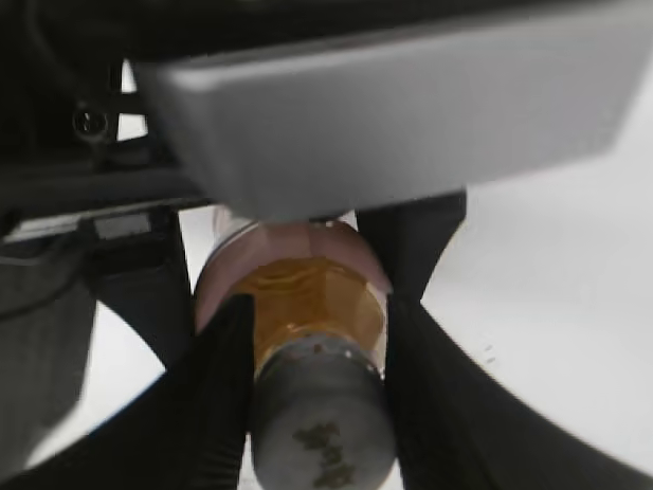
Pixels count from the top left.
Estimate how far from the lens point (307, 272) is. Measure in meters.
The distance between the lens and point (307, 272) is 0.126 m.
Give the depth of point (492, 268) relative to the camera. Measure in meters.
The estimated depth of point (492, 268) from the camera is 0.336 m.
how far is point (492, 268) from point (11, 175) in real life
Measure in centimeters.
A straight line from point (11, 175) to point (492, 268) would be 28.5 cm long.
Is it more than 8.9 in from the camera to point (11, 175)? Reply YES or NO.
NO
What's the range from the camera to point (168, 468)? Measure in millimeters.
The depth of point (168, 468) is 63 mm.
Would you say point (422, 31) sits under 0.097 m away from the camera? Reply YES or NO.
YES
